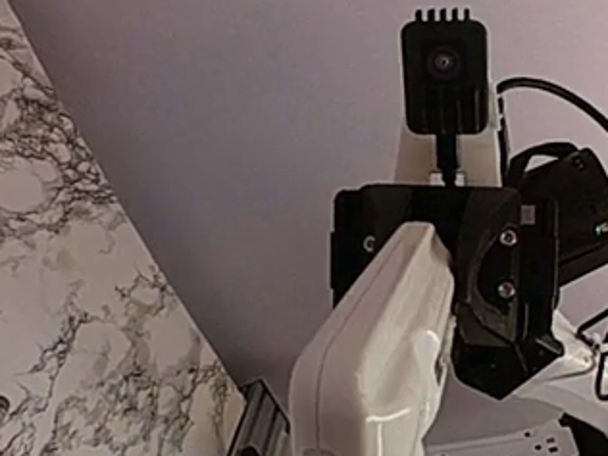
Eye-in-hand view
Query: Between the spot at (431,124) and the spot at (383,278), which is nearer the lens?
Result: the spot at (383,278)
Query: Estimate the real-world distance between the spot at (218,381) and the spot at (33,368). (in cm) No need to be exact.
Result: approximately 28 centimetres
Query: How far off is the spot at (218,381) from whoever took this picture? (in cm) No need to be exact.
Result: approximately 70 centimetres
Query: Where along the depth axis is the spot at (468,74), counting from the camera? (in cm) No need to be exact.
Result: approximately 26 centimetres
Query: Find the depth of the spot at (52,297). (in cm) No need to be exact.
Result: approximately 52 centimetres
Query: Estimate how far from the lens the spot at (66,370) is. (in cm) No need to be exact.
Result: approximately 49 centimetres
